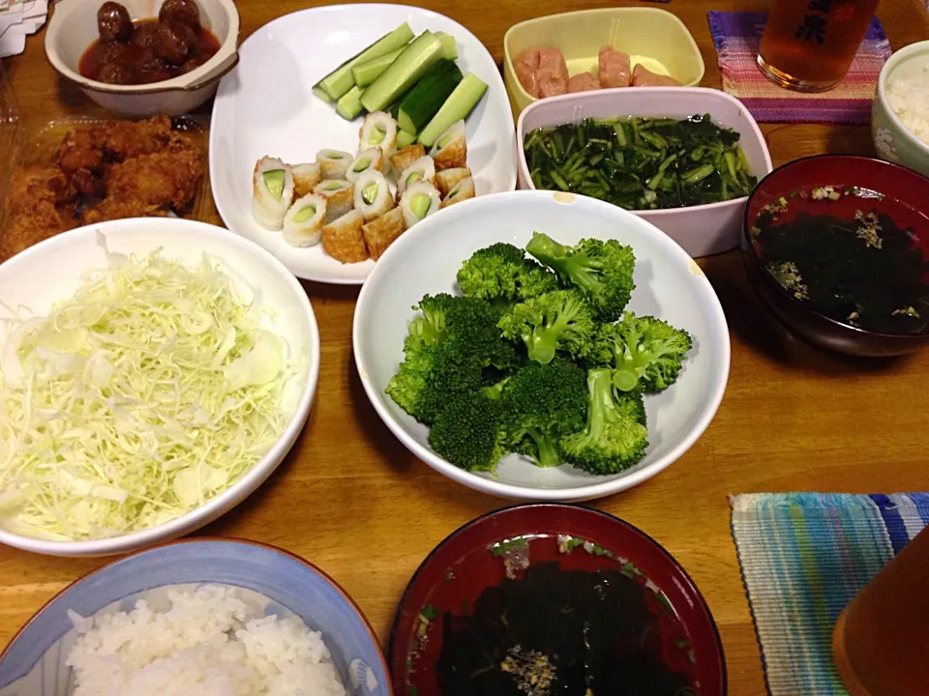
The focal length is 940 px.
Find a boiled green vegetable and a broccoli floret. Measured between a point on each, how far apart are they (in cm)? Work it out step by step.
Boiled green vegetable: pixel (642, 160), depth ≈ 51.6 cm
Broccoli floret: pixel (449, 354), depth ≈ 40.6 cm
Difference in the image plane ≈ 14.8 cm
Depth difference = 51.6 - 40.6 = 11.0 cm
Straight-line distance = sqrt(difference in the image plane^2 + depth difference^2) = sqrt(14.8^2 + 11.0^2) = 18.4 cm
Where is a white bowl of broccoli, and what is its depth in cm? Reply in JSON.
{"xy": [542, 345], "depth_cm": 41.2}
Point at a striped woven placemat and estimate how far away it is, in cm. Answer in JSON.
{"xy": [781, 99], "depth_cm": 57.4}
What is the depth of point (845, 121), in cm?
56.6
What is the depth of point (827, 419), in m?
0.45
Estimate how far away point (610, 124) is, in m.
0.53
